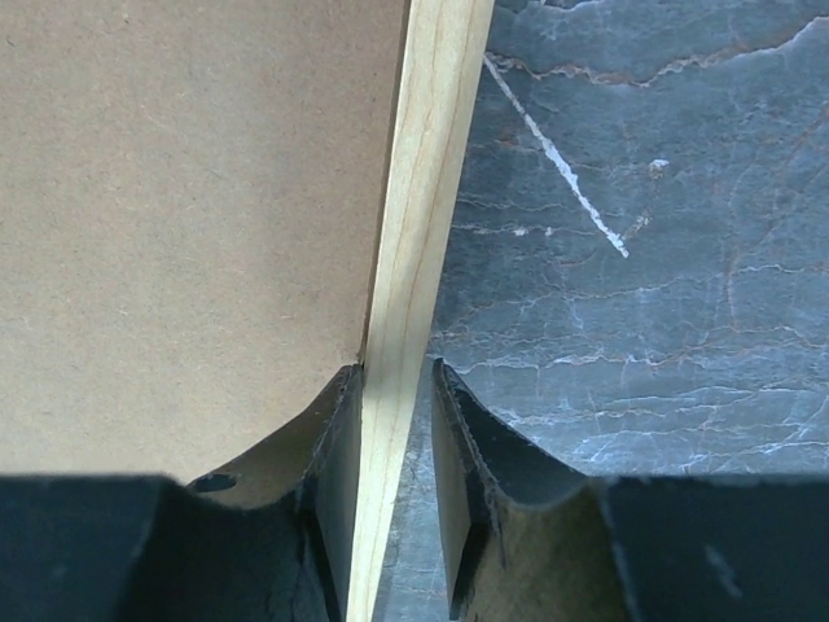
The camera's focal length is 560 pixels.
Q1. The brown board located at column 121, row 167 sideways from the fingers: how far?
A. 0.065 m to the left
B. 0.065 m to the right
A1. A

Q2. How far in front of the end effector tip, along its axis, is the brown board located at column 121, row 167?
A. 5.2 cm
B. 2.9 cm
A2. B

